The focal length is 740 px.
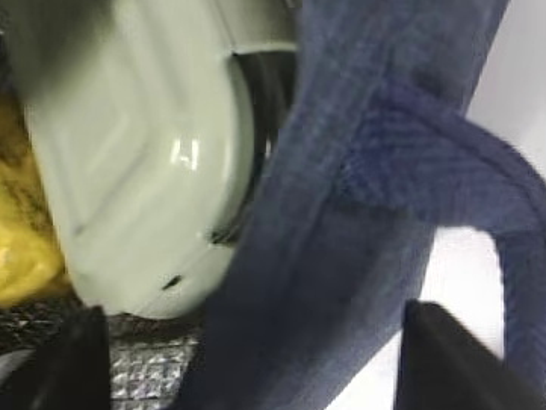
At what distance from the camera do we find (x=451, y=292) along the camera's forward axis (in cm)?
26.6

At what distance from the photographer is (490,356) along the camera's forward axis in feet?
0.328

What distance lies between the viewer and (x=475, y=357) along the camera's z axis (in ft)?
0.324

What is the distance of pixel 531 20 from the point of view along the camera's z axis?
9.95 inches

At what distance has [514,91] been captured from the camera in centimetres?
25.5

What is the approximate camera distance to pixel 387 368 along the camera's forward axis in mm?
274

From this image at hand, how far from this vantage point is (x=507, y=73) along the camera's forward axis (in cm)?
25.5

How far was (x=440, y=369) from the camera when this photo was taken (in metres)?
0.097
